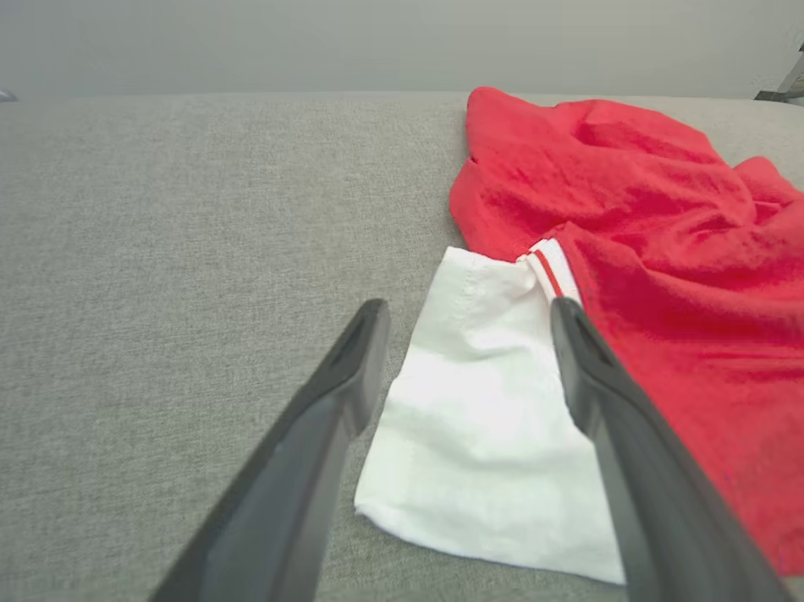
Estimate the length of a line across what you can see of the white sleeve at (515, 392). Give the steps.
Real size ≈ 11.3 cm
Edge pixels: (486, 560), (536, 275)
Size in pixels = √((536 − 486)² + (560 − 275)²) = 289 px
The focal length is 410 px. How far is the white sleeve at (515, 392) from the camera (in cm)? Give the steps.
Distance = focal length × real size / size in pixels = 410 × 11.3 / 289 = 16.0 cm
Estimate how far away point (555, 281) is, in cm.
18.4
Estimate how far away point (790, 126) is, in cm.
45.4
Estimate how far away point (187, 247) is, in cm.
20.9
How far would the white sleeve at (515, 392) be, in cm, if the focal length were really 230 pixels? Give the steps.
Distance = focal length × real size / size in pixels = 230 × 11.3 / 289 = 9.0 cm
